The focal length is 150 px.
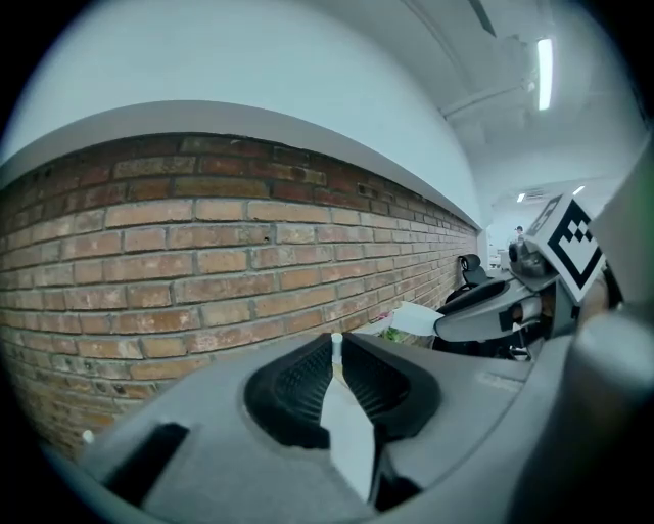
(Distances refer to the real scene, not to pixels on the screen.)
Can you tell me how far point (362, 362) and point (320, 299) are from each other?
35.5 centimetres

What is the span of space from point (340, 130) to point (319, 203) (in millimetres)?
202

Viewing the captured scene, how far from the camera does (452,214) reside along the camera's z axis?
4.028ft

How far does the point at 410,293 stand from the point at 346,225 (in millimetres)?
486

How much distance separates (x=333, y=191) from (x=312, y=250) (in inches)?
7.96

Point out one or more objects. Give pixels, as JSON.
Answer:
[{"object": "thin white strip", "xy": [345, 426]}]

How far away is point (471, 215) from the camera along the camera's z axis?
133.2cm

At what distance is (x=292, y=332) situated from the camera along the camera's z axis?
0.378 m

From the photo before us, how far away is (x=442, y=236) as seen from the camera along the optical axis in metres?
1.016

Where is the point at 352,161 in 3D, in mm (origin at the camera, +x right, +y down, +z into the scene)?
(61, -308, 435)

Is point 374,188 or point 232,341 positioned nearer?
point 232,341

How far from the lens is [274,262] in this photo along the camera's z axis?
1.185ft

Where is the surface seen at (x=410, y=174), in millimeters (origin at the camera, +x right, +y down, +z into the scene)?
(297, -323, 510)

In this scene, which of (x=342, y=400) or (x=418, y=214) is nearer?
(x=342, y=400)

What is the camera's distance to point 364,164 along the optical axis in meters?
0.456

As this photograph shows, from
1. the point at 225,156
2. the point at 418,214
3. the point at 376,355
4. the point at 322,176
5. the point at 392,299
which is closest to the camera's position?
the point at 376,355

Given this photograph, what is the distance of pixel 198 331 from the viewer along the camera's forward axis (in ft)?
0.839

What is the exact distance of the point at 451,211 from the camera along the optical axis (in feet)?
3.463
